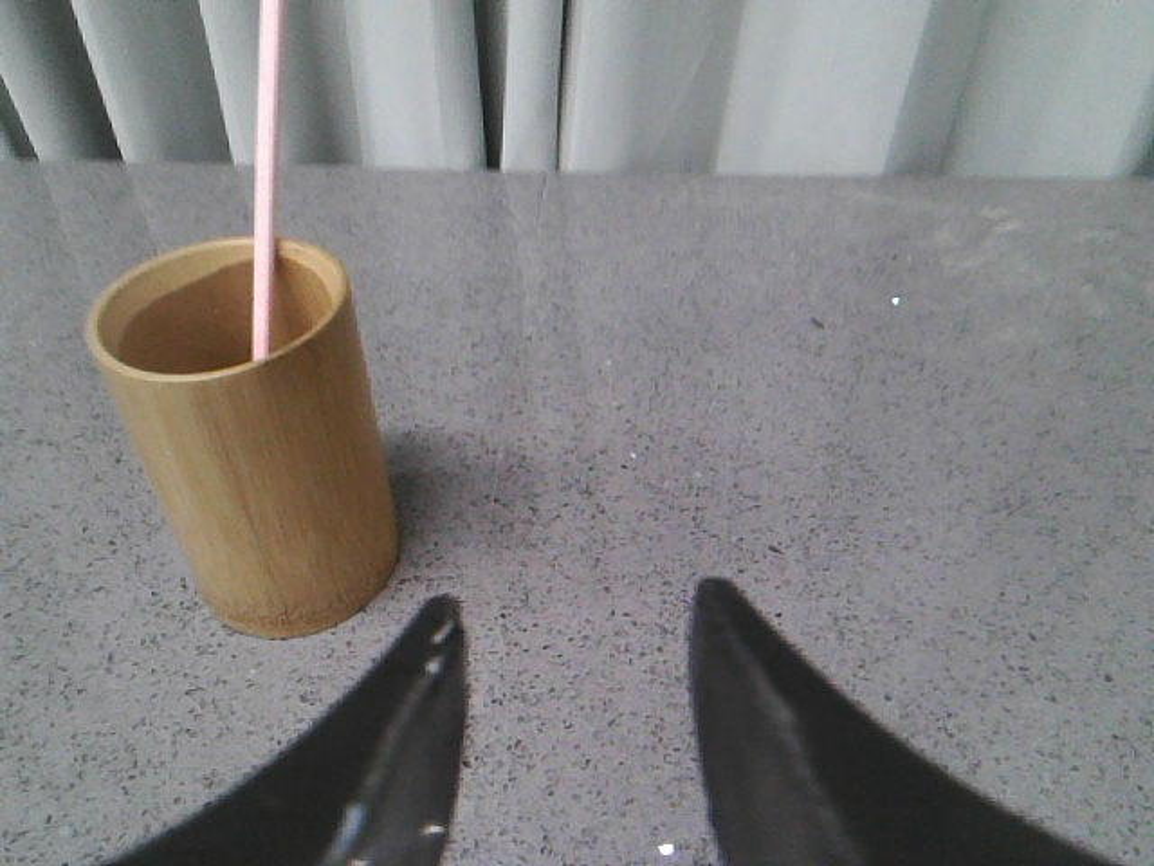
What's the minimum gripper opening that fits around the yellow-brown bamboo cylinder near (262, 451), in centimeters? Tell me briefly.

7.5 centimetres, roughly.

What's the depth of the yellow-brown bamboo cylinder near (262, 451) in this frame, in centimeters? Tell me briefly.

It's about 27.7 centimetres away.

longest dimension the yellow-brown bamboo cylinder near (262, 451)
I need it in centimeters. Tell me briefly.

Best guess, 14.7 centimetres.

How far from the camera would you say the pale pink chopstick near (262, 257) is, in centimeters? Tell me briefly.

Maybe 31.1 centimetres.

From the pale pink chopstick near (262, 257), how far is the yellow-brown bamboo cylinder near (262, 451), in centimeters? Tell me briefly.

Looks like 7.5 centimetres.

